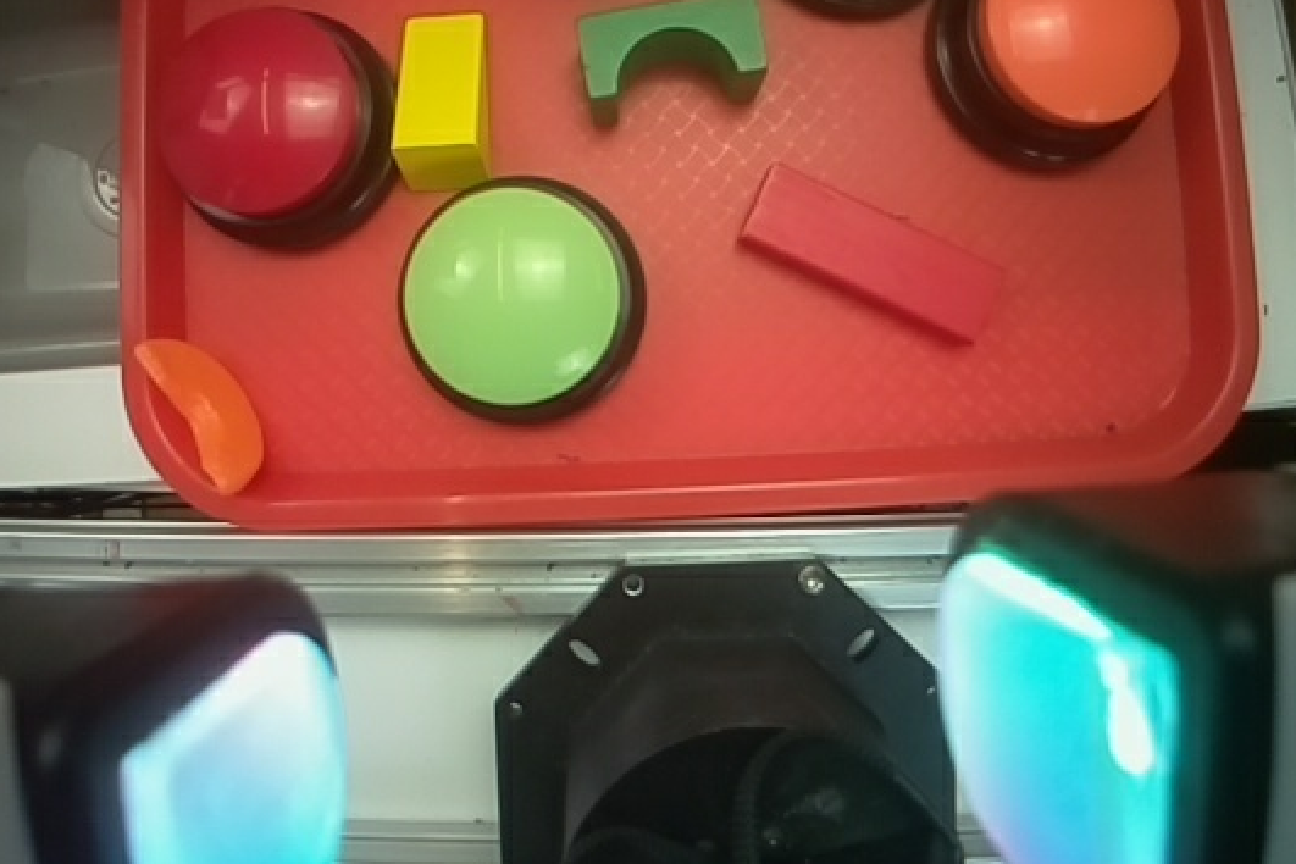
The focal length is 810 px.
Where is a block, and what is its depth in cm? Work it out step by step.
Pixel: (870, 255)
Opposite edges: (755, 200), (994, 312)
Size in pixels = √((994 - 755)² + (312 - 200)²) = 264 px
Real size ≈ 9.2 cm
Distance from the camera = focal length · real size / size in pixels = 810 · 9.2 / 264 = 28.2 cm
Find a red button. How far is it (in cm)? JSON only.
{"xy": [272, 118], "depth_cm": 26.1}
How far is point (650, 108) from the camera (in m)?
0.293
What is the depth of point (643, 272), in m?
0.291
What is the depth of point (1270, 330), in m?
0.295
